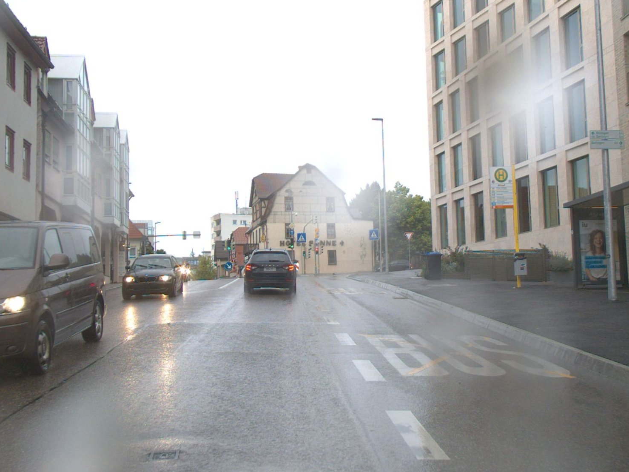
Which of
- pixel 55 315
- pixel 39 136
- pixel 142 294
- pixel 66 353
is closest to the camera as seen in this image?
pixel 55 315

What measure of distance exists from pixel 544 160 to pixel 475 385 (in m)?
33.8

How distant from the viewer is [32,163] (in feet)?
84.9

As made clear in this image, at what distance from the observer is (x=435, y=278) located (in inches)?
1074

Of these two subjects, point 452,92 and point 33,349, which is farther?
point 452,92

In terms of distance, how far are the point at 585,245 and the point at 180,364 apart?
15.0 metres

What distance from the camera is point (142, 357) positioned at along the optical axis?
944cm

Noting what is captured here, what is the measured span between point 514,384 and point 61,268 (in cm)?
596

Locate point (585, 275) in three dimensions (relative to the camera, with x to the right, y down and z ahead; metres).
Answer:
(7.96, 1.09, 20.15)

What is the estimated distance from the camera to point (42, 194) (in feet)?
89.5

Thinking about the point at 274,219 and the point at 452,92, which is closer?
the point at 452,92

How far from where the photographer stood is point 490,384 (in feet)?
25.6

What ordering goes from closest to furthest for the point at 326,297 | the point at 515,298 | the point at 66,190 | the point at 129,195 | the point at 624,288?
the point at 515,298 → the point at 624,288 → the point at 66,190 → the point at 129,195 → the point at 326,297

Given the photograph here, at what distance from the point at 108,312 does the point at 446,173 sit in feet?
135

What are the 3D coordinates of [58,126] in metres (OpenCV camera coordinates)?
(-11.03, -4.48, 29.56)

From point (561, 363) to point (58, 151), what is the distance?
2558 cm

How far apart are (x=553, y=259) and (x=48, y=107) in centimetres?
2254

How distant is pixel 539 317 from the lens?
42.9ft

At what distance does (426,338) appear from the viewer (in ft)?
38.2

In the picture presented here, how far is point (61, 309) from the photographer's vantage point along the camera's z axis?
30.2ft

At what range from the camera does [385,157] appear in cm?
5247

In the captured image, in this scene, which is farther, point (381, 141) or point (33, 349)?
point (381, 141)

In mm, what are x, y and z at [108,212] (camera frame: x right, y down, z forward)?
(-12122, -1314, 40323)
